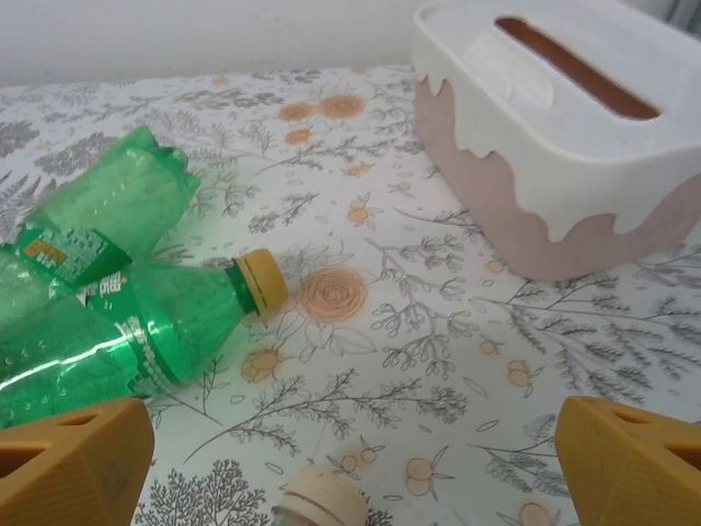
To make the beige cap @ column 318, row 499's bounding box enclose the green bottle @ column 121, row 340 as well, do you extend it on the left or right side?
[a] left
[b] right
a
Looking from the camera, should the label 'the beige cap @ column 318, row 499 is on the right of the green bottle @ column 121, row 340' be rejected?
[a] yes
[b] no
b
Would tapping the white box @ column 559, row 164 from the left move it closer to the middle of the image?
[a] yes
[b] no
b
